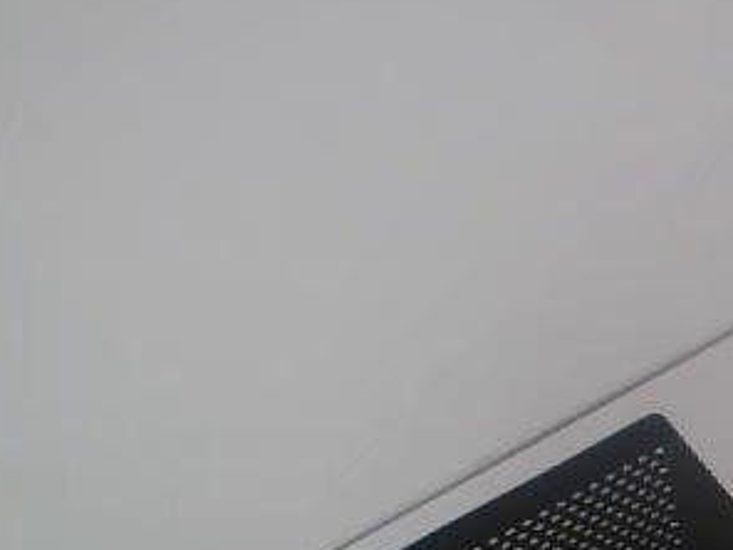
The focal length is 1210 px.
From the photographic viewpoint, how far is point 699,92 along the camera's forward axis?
1.339ft

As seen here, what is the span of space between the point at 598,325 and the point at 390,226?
88 mm

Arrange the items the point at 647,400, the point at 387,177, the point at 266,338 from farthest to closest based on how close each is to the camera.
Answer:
the point at 387,177
the point at 266,338
the point at 647,400

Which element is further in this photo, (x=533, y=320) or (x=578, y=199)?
(x=578, y=199)

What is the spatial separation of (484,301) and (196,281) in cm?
10.3

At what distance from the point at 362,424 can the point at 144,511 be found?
66mm

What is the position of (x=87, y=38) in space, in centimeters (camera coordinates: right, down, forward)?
(-11.9, -10.2, 55.3)

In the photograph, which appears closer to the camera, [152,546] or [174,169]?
[152,546]

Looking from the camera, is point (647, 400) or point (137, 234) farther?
point (137, 234)

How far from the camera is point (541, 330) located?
354 millimetres

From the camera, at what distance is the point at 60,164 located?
1.603 ft

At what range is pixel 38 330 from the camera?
0.421m

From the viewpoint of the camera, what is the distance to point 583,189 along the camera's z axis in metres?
0.392

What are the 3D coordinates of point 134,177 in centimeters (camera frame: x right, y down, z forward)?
(-8.5, -3.6, 46.9)

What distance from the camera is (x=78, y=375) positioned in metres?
0.400

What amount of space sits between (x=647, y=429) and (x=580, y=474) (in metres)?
0.013

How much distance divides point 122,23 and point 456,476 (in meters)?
0.308

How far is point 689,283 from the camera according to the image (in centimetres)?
34.9

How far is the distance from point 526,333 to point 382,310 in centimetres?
4.9

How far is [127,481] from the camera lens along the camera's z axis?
1.184ft

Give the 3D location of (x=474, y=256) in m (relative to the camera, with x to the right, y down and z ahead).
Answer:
(0.034, -0.006, 0.385)

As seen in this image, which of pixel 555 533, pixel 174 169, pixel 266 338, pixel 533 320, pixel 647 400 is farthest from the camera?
pixel 174 169

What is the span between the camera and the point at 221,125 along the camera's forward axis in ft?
1.566
